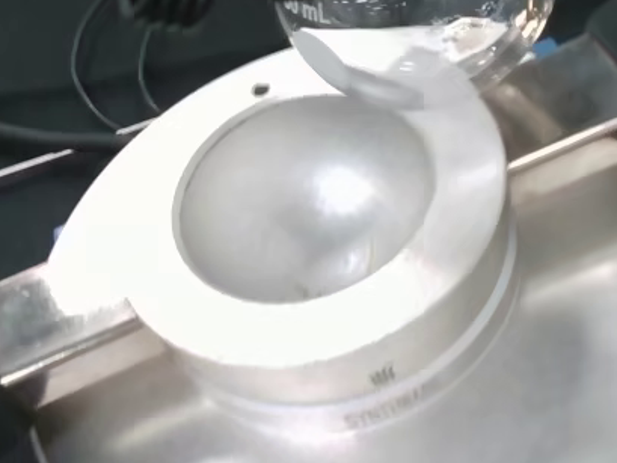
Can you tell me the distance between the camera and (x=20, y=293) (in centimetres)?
18.3

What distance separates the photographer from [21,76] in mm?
412

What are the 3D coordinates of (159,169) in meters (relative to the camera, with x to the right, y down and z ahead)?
(-0.031, -0.013, 0.190)

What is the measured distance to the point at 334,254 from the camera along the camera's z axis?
0.188m

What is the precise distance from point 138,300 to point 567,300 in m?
0.081

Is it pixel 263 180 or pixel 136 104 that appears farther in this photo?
pixel 136 104

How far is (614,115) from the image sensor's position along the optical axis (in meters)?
0.171

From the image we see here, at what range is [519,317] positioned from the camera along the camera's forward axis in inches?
6.96

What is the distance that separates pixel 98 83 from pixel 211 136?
8.63 inches

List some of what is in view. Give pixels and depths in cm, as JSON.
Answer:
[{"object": "smooth metal cup", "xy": [313, 223], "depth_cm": 19.2}]

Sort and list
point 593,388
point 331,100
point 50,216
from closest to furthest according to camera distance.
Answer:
1. point 593,388
2. point 331,100
3. point 50,216

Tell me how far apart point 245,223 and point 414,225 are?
0.037m

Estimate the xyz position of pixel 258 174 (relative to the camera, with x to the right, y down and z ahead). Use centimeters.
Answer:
(-1.1, -1.2, 19.4)

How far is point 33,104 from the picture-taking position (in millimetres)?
398

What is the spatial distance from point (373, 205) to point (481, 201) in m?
0.032

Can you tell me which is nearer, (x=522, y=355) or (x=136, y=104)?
(x=522, y=355)

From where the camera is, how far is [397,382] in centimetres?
16.4

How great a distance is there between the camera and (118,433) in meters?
0.184
